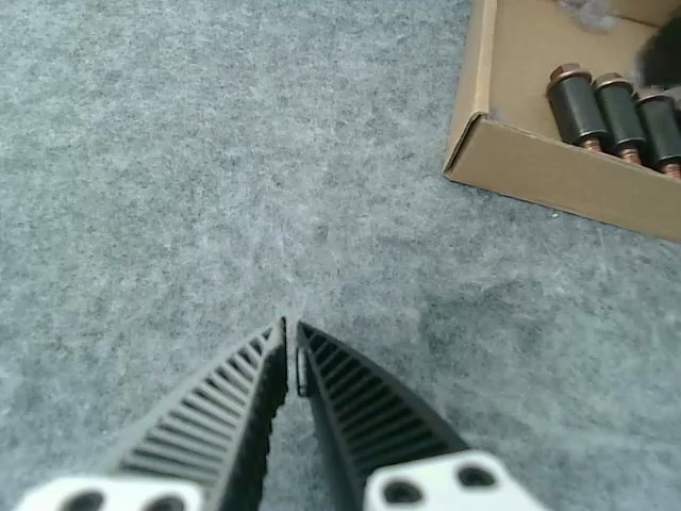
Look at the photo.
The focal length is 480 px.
(1) How far into the scene is the box located at (x=553, y=176), counting from the camera in meters?
Solution: 0.222
(2) Give me the direct distance from the box located at (x=553, y=176) to pixel (x=337, y=122). Answer in meters.
Solution: 0.107
(3) Which has more distance from the camera: pixel (x=46, y=369) or pixel (x=316, y=353)?
Solution: pixel (x=46, y=369)
